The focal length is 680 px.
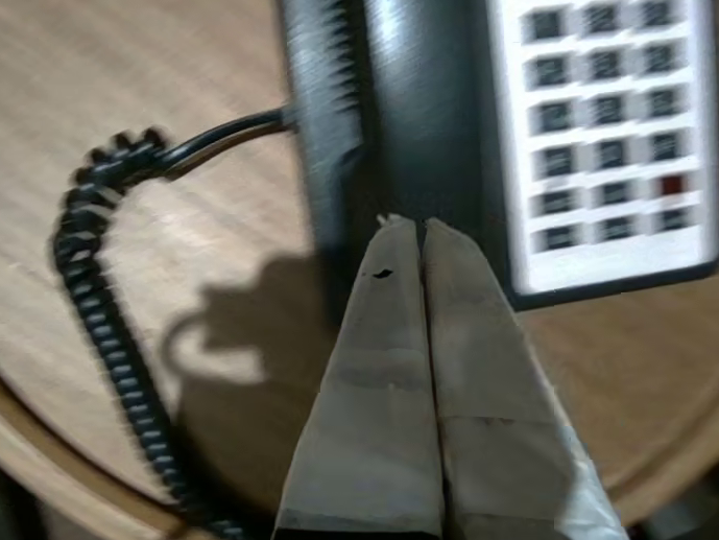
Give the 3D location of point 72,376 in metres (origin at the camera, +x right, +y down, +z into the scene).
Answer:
(-0.106, 0.039, 0.247)

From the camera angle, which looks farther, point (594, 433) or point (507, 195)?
point (594, 433)

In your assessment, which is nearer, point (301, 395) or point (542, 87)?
point (542, 87)

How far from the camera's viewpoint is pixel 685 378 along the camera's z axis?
293 millimetres

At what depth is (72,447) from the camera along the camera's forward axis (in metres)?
0.25

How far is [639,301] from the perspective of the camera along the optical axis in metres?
0.29

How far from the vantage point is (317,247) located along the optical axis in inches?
9.66

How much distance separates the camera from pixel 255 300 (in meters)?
0.26

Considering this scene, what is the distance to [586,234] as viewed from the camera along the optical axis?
0.797 feet

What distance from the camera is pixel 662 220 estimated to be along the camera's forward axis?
0.25 meters

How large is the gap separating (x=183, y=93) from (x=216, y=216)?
0.158 ft

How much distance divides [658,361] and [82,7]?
0.27m

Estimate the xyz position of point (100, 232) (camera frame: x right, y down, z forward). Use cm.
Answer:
(-9.5, -1.3, 24.7)

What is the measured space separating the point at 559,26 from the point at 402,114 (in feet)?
0.20

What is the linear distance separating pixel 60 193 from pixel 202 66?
2.81 inches

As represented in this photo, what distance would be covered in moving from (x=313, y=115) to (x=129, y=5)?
86mm

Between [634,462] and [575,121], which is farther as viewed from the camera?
[634,462]

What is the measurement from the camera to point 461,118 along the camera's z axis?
0.23 metres

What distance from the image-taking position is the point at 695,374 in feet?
0.96

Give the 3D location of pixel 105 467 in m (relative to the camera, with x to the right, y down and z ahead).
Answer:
(-0.094, 0.073, 0.248)

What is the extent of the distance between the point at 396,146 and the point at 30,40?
142mm
